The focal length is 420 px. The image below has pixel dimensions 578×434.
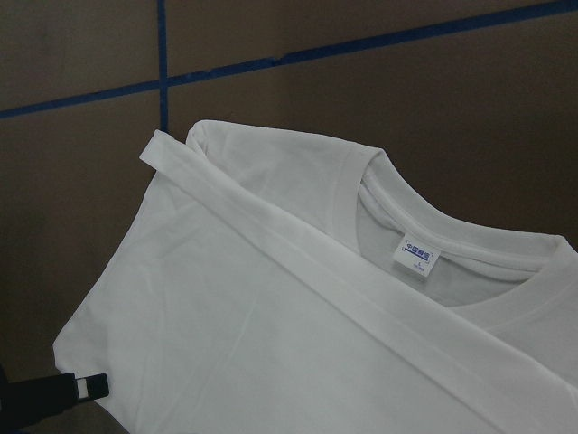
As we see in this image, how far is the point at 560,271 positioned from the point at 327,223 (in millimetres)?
178

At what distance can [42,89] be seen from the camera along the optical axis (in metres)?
0.496

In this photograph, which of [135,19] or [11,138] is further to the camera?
[11,138]

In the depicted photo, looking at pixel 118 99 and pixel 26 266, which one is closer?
pixel 118 99

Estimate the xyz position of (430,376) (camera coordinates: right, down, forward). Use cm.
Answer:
(11.1, 12.7, 32.9)

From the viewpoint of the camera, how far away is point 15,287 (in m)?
0.500

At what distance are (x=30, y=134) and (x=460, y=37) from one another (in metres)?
0.480

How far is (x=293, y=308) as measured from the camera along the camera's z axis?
14.64 inches

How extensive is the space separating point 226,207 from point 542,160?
26.6cm

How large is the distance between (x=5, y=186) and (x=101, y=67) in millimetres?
196

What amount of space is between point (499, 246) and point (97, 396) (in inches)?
15.28

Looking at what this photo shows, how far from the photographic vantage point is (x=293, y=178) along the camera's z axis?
0.376 meters

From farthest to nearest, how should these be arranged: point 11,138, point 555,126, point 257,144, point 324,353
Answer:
point 11,138, point 257,144, point 324,353, point 555,126

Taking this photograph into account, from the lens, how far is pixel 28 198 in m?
0.497

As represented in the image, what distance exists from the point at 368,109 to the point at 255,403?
28.0 cm

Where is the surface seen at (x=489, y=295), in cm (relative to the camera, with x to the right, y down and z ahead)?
(15.3, 6.1, 32.0)

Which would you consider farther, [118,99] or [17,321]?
[17,321]

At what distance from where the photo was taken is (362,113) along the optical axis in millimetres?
358

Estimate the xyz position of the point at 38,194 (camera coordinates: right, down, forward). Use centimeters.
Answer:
(-29.6, -2.5, 49.1)

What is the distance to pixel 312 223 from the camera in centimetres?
36.9

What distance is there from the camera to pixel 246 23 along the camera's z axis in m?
0.400

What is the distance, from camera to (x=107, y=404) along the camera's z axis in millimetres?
424

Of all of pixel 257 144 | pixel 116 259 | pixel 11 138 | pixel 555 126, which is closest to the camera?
pixel 555 126
